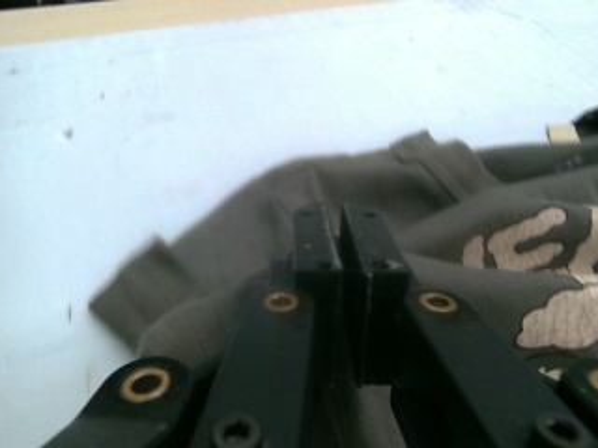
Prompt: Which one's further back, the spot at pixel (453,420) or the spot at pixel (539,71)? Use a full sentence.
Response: When the spot at pixel (453,420) and the spot at pixel (539,71) are compared by camera distance, the farther is the spot at pixel (539,71).

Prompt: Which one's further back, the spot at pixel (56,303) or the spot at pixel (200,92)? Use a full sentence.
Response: When the spot at pixel (56,303) and the spot at pixel (200,92) are compared by camera distance, the farther is the spot at pixel (200,92).

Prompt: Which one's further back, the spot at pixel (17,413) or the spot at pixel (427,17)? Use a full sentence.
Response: When the spot at pixel (17,413) and the spot at pixel (427,17) are compared by camera distance, the farther is the spot at pixel (427,17).

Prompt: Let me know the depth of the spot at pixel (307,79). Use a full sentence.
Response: From the lens, the spot at pixel (307,79) is about 24.1 cm away.

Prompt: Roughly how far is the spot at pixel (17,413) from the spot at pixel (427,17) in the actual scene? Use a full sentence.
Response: The spot at pixel (17,413) and the spot at pixel (427,17) sit about 32.5 cm from each other.

